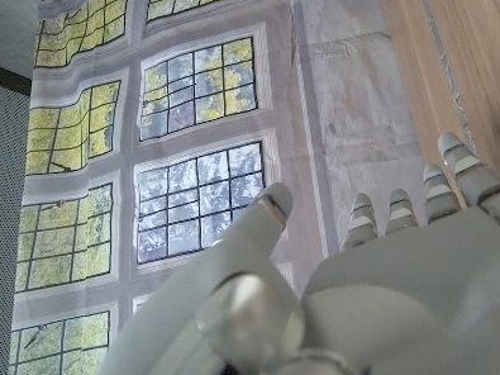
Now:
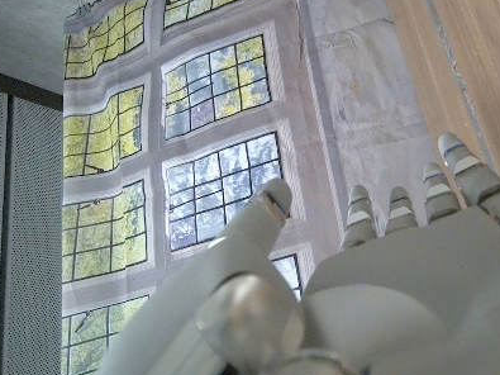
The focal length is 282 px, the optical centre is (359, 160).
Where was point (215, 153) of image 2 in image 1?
[193, 160]
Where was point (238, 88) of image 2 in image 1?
[223, 91]
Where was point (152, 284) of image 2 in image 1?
[114, 299]
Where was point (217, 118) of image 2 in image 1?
[197, 122]
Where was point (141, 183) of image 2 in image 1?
[109, 186]
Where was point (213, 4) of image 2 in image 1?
[201, 0]
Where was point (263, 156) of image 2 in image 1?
[246, 167]
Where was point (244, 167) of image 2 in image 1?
[224, 178]
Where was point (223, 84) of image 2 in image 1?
[207, 86]
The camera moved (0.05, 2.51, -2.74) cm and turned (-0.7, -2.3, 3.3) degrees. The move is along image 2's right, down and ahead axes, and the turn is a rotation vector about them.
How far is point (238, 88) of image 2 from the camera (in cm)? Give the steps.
In image 1: (223, 91)
Lens distortion: small, but non-square pixels can throw off triangulation
Depth by eye ≈ 62.4 cm
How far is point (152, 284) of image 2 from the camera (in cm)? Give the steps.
In image 1: (114, 299)
Lens distortion: small, but non-square pixels can throw off triangulation
Depth by eye ≈ 57.9 cm
